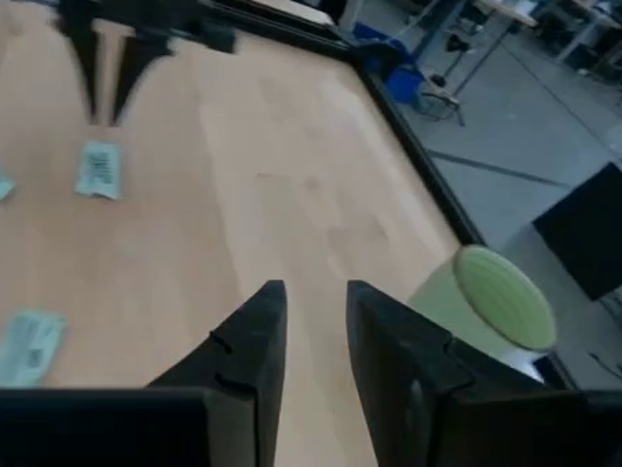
Input: Need depth of the small pale green-white paper sachet at (101,154) from the camera. (in metres) Roughly is fine. Answer in a sentence.
Output: The estimated depth of the small pale green-white paper sachet at (101,154) from the camera is 0.38 m.
Input: Give me the width of the small pale green-white paper sachet at (101,154), please. (in metres) Roughly is fine. Answer in a sentence.
Output: From the image, the width of the small pale green-white paper sachet at (101,154) is estimated at 0.03 m.
